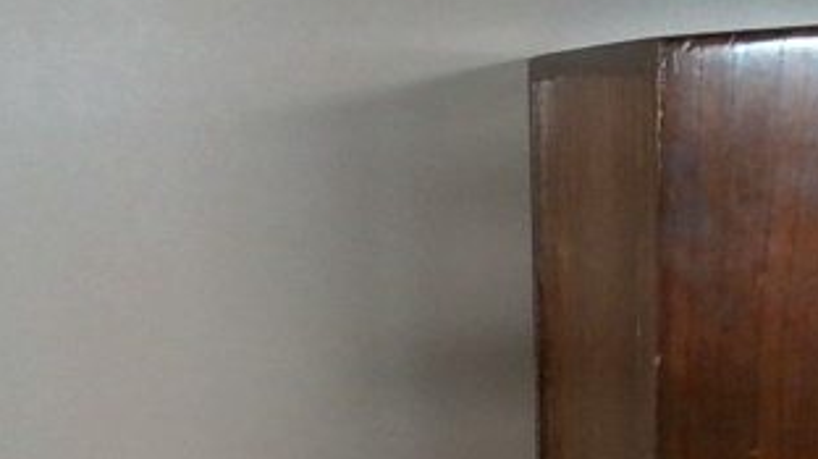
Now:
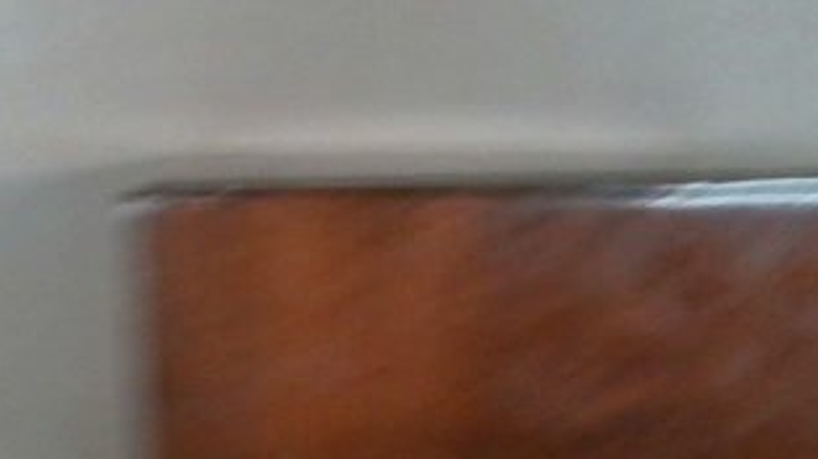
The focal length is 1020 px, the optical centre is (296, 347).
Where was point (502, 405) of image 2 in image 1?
out of view
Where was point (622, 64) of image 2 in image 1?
out of view
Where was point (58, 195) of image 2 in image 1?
[405, 114]
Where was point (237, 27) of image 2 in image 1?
out of view
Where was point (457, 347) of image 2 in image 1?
out of view
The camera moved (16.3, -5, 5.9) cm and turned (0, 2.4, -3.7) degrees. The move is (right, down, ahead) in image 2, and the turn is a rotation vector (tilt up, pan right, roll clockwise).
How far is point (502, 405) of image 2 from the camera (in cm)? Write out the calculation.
Same point in image 1: out of view, so can't triangulate
Estimated depth ≈ 31.0 cm
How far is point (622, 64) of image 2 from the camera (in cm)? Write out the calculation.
Same point in image 1: out of view, so can't triangulate
Estimated depth ≈ 49.2 cm
